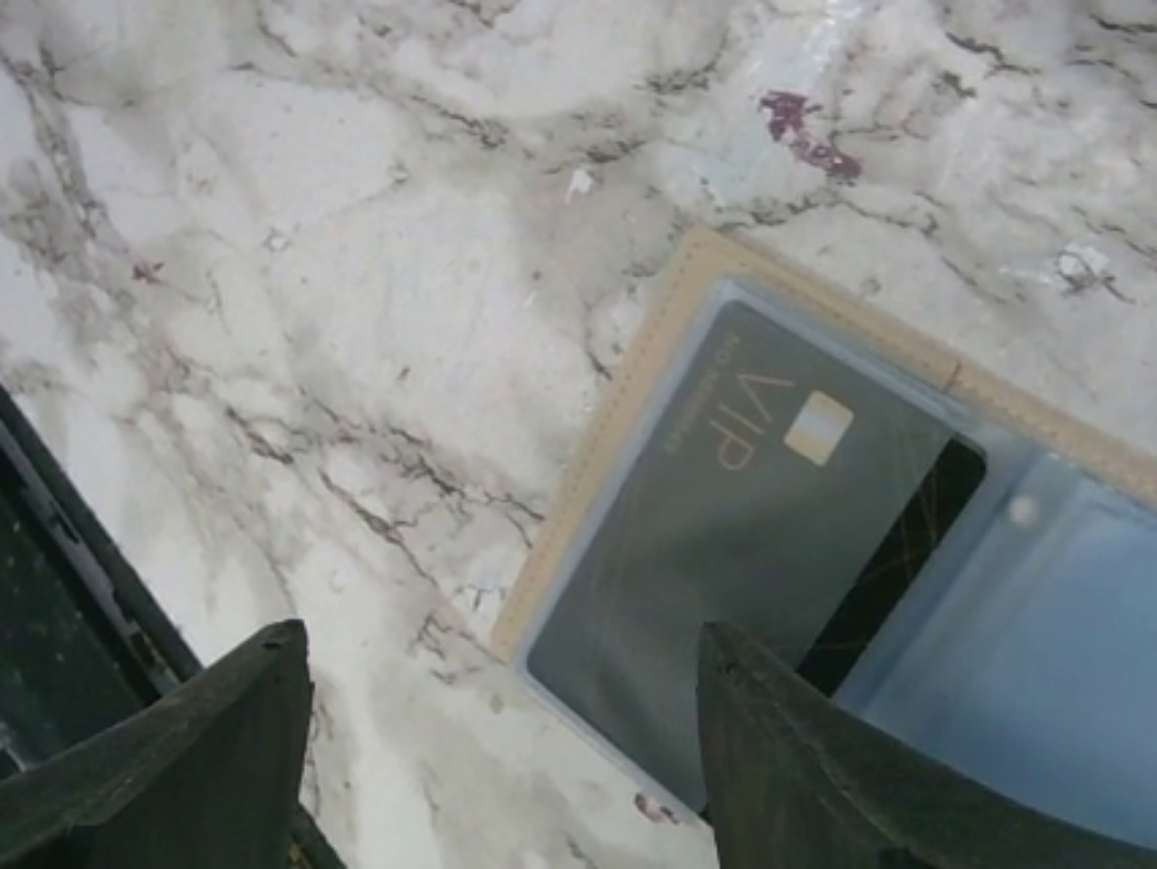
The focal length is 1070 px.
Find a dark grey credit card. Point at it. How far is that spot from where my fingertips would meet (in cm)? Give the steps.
Where the fingertips would meet: at (499, 647), depth: about 14.9 cm
Dark grey credit card: at (788, 498), depth: about 18.9 cm
Forward = object depth - fingertip depth = 18.9 - 14.9 = 4.0 cm
Right of the fingertips: about 5.0 cm
Down from the fingertips: about -2.1 cm
Distance = sqrt(forward^2 + right^2 + down^2) = sqrt(4.0^2 + 5.0^2 + (-2.1)^2) = 6.7 cm
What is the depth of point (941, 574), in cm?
17.9
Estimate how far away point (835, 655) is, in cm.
18.7
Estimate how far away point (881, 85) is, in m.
0.190
